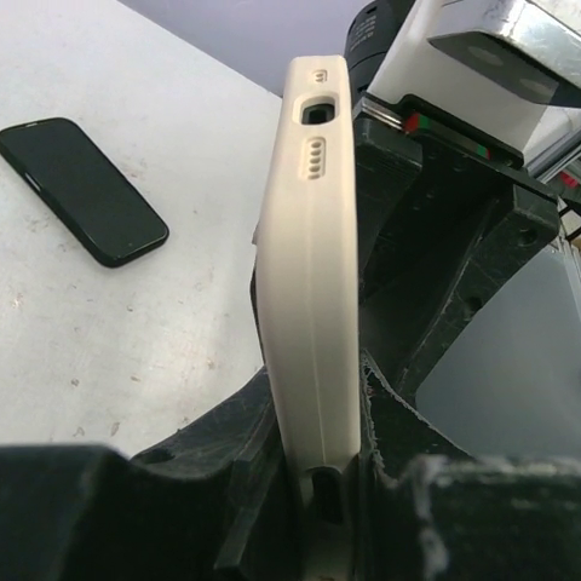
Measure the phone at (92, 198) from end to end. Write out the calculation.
Real size ≈ 15.4 cm
Edges: (24, 123), (142, 253)
Size in the image = √((142 - 24)² + (253 - 123)²) = 176 px
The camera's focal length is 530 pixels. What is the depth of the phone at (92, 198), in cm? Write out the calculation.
Depth = focal length × real size / size in the image = 530 × 15.4 / 176 = 46.4 cm
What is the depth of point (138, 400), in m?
0.40
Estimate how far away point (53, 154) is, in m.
0.46
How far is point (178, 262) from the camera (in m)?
0.49
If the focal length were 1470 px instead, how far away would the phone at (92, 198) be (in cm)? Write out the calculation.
Depth = focal length × real size / size in the image = 1470 × 15.4 / 176 = 128.6 cm
